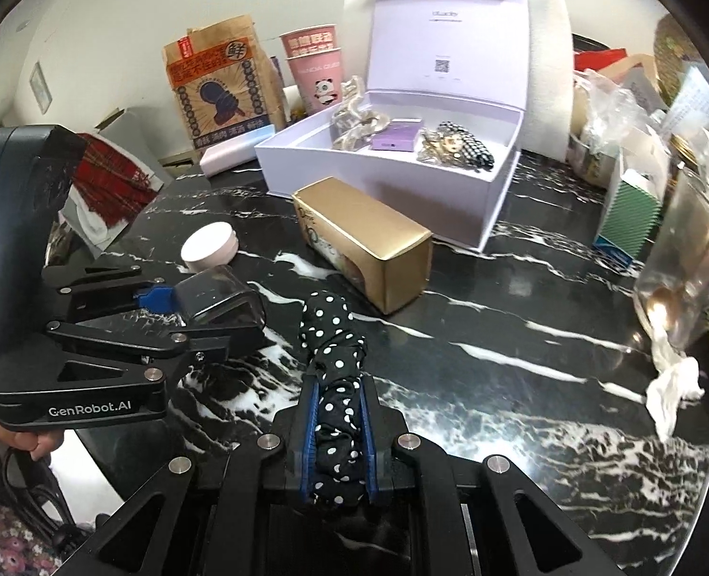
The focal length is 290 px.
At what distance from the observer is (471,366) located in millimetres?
148

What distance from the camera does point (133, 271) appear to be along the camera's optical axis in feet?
0.496

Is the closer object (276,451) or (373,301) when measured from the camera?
(276,451)

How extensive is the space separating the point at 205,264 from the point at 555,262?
0.908 ft

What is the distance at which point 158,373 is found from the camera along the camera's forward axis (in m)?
0.084

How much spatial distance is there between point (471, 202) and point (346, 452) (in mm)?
164

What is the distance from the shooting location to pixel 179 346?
10.6 cm

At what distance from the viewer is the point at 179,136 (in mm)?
870

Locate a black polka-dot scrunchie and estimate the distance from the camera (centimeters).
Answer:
(333,344), 12.0 centimeters

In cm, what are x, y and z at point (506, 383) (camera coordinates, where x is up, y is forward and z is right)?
(-5.0, 13.8, 8.3)

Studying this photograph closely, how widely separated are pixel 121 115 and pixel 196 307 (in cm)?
113.3

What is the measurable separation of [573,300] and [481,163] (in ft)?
0.567

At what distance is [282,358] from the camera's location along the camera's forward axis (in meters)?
0.169

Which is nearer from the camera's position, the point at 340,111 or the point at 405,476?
the point at 405,476

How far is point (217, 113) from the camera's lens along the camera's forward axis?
37.9 cm

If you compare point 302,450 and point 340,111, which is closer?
point 302,450

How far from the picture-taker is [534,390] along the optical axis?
132 mm

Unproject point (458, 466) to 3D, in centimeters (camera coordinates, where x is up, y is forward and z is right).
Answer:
(-4.9, 6.7, 3.0)
